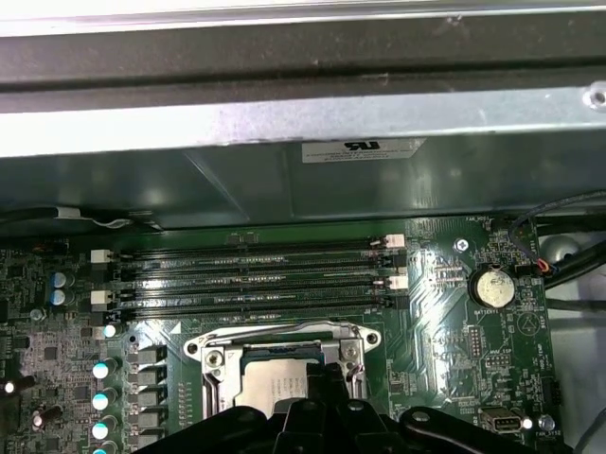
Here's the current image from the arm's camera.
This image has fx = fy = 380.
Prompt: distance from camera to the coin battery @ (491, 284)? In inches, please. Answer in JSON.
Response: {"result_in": 7.7}

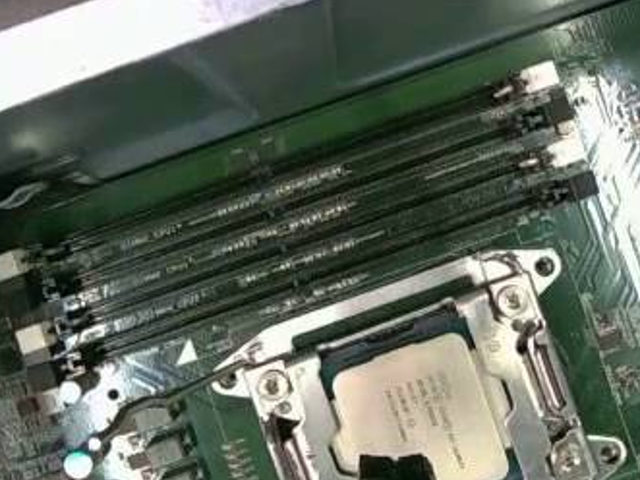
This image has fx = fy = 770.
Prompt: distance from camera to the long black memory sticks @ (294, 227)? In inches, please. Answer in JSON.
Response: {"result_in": 8.4}

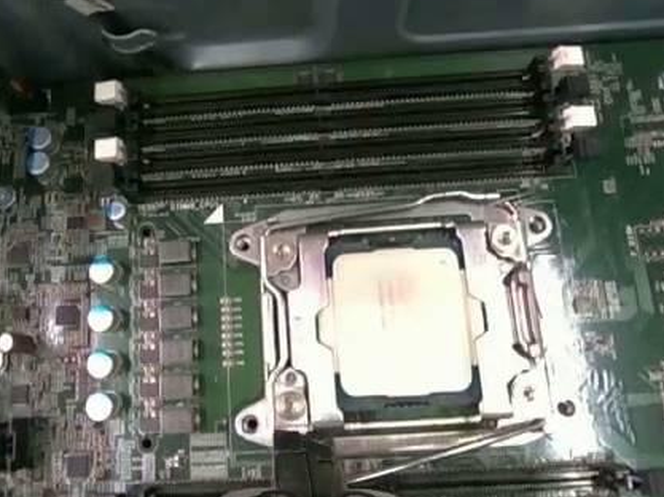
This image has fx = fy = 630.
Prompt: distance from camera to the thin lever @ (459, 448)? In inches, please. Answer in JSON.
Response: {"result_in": 7.6}

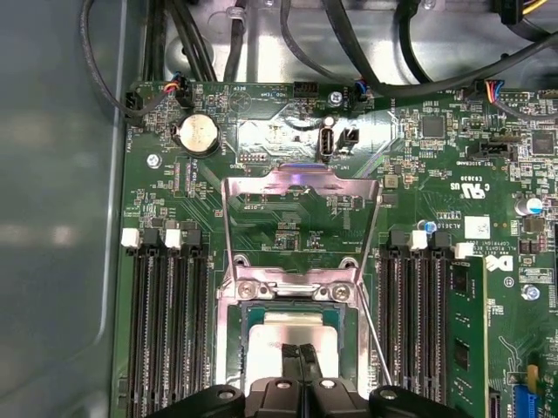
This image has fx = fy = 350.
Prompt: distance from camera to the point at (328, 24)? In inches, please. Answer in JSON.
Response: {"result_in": 7.9}

